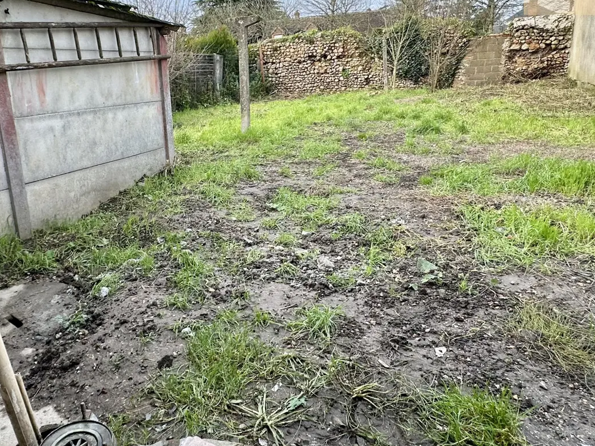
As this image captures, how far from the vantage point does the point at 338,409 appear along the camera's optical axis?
202 centimetres

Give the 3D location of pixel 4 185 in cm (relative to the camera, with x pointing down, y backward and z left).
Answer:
(-34, -340, 260)

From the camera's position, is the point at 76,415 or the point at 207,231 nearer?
the point at 76,415

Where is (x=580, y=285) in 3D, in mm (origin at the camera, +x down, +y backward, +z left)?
(346, -3091, -1620)

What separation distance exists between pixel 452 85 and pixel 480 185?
1019cm

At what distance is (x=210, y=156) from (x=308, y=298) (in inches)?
170

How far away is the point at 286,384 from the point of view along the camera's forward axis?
7.00ft

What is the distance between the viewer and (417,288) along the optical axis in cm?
304

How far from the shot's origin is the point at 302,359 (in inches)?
90.6

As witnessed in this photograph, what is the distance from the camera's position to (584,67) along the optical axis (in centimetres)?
1204

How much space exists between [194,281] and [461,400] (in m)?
1.69

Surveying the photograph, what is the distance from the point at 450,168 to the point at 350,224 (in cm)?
204

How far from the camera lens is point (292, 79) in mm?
14335

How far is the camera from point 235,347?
229 centimetres

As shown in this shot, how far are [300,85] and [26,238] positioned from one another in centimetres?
1197

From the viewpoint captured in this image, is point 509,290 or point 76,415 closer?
point 76,415

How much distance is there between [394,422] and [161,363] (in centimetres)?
111

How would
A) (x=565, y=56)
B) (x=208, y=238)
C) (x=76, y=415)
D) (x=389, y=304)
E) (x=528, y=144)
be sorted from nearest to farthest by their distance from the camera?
1. (x=76, y=415)
2. (x=389, y=304)
3. (x=208, y=238)
4. (x=528, y=144)
5. (x=565, y=56)

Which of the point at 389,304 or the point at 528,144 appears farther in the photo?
the point at 528,144

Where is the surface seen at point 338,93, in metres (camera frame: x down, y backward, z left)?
(-4.09, -13.87, -1.11)

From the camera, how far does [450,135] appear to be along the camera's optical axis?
7.45m

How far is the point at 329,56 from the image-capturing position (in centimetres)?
1411

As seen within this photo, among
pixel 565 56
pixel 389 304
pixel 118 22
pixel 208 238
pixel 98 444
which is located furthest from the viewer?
pixel 565 56
